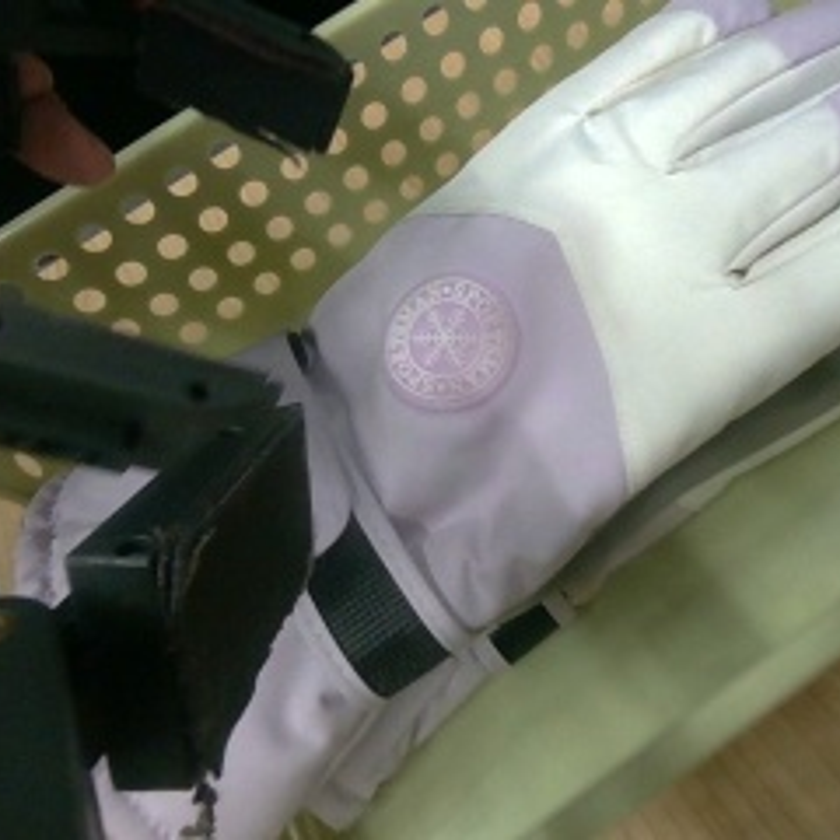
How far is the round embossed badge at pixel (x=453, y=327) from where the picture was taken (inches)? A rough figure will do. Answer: I'd say 6 inches.
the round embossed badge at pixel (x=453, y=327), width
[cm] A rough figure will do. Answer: It's about 3 centimetres across.
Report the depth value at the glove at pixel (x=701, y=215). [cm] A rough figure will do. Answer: It's 16 centimetres away.
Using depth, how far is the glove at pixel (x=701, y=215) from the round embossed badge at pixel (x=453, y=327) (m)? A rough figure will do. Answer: Somewhere around 0.06 metres.
